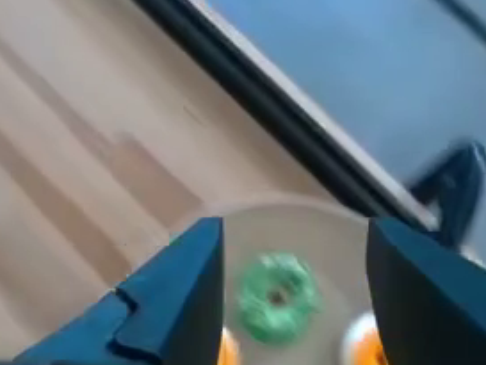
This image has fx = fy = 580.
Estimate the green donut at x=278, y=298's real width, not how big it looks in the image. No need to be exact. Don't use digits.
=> two inches
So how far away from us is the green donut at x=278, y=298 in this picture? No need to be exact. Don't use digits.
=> thirteen inches
